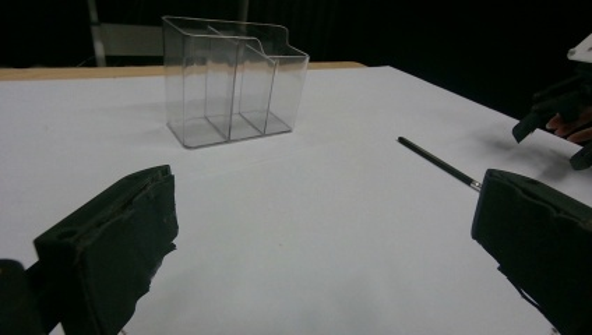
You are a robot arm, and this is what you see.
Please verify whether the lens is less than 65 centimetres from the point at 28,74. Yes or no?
yes
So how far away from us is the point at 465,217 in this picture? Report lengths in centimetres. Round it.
around 28 centimetres
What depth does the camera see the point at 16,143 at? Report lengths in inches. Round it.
around 10 inches
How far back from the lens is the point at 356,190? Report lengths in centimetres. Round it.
around 28 centimetres
